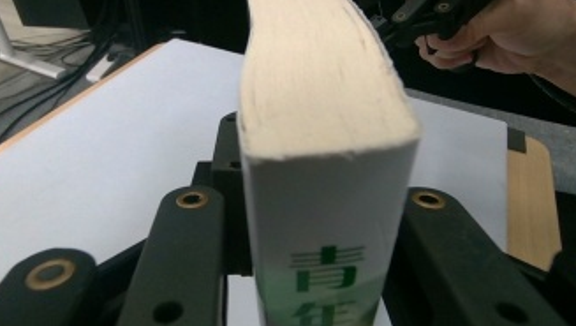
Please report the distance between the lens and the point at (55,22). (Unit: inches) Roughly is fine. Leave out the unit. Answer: 68
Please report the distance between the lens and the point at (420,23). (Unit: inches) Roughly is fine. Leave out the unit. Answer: 9
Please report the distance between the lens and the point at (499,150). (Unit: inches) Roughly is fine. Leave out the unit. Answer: 18
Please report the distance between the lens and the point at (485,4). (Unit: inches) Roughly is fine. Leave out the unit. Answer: 9
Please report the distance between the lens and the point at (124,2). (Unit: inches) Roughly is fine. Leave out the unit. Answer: 65
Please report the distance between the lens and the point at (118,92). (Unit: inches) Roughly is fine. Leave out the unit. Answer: 19
